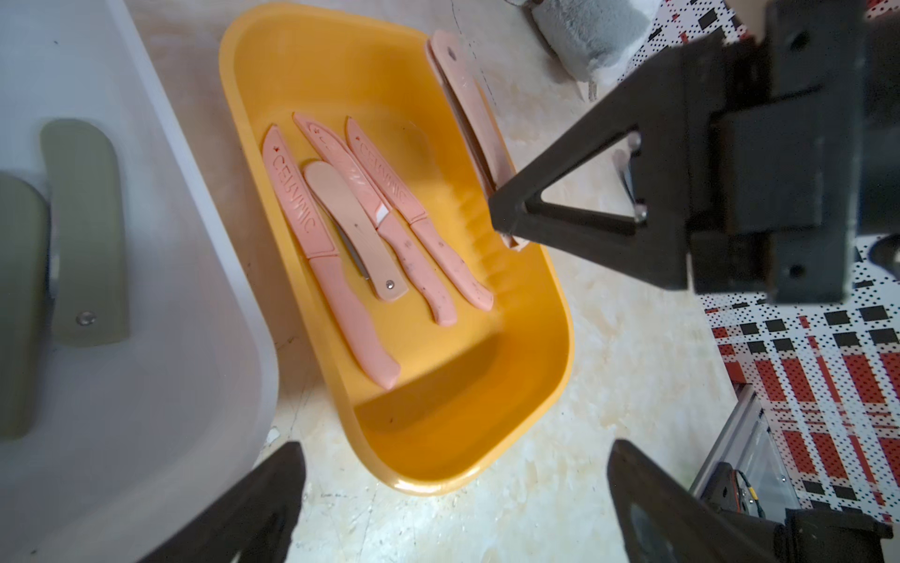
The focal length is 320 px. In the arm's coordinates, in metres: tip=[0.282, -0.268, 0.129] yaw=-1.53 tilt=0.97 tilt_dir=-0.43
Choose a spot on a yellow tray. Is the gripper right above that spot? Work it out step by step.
Yellow tray: pixel (333, 65)
Going straight down, the gripper lands at: (345, 432)
Gap right in the image ~ -0.043 m
Gap up in the image ~ 0.207 m
Image right, in the arm's axes = (cos(yaw), sin(yaw)) = (cos(-1.53), sin(-1.53)) = (0.041, -0.999)
Image up, in the arm's axes = (-sin(yaw), cos(yaw)) = (0.999, 0.041)
Move = gap right * image right + gap up * image up = -0.043 * (0.041, -0.999) + 0.207 * (0.999, 0.041) = (0.205, 0.051) m
Target = tip + move = (0.282, -0.268) + (0.205, 0.051) = (0.487, -0.217) m
Length of the move = sqrt(0.205**2 + 0.051**2) = 0.211 m
Lined up (within 0.02 m)? 0.211 >= 0.02, so no
